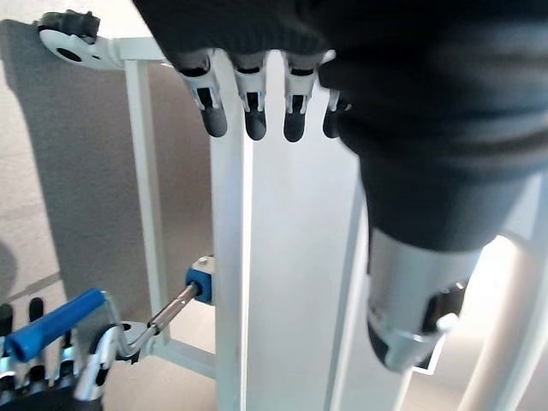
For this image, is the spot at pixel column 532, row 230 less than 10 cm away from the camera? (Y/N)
N

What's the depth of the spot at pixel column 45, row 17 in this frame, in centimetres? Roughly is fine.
44 cm

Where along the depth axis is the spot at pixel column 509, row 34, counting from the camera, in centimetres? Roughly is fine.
4 cm

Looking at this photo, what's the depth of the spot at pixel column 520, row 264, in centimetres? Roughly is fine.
22 cm

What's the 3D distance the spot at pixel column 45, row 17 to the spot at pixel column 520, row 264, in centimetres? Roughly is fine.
72 cm

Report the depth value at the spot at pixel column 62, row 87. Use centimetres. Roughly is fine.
49 cm

